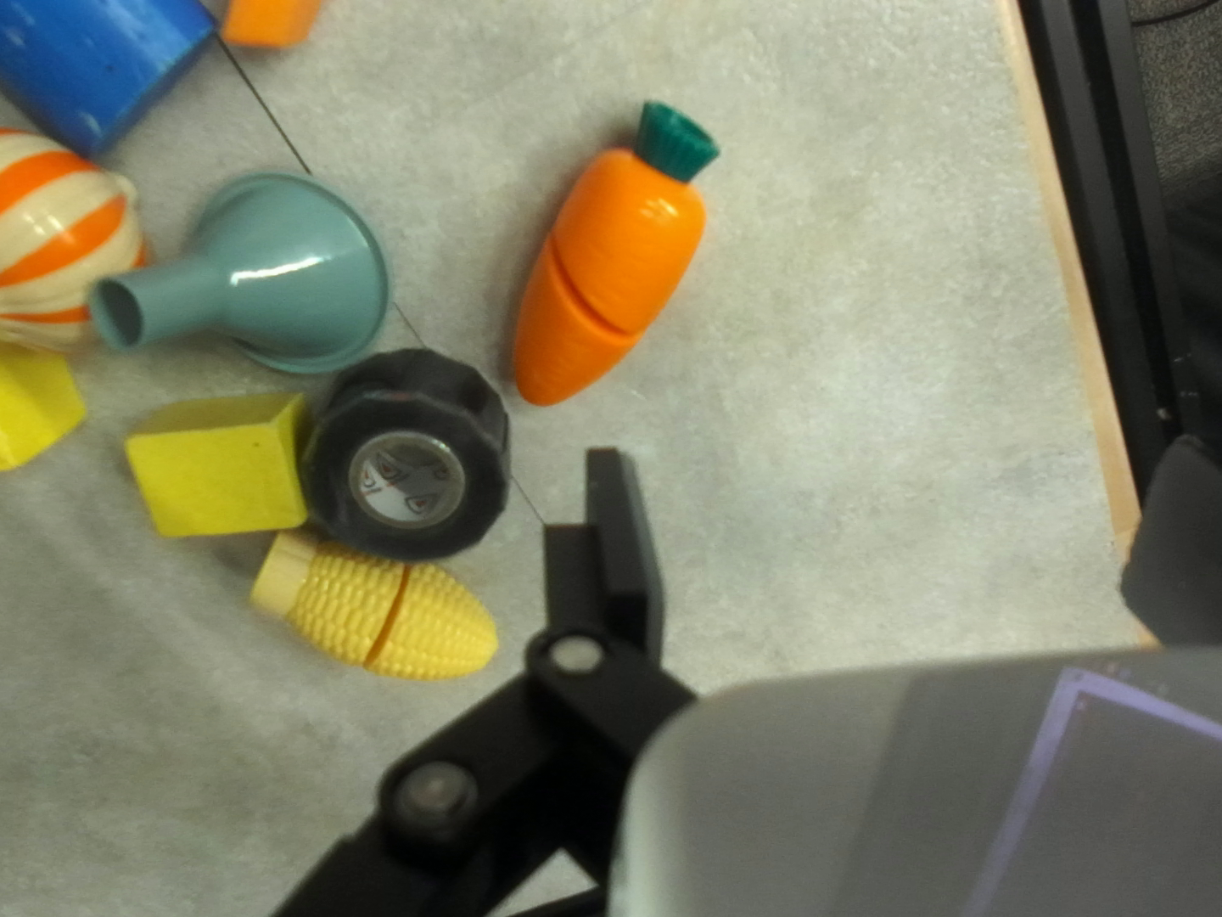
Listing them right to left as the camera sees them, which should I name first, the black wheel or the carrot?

the carrot

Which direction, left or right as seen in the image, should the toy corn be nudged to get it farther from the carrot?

left

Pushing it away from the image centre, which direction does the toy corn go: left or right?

left

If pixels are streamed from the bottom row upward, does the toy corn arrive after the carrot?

no

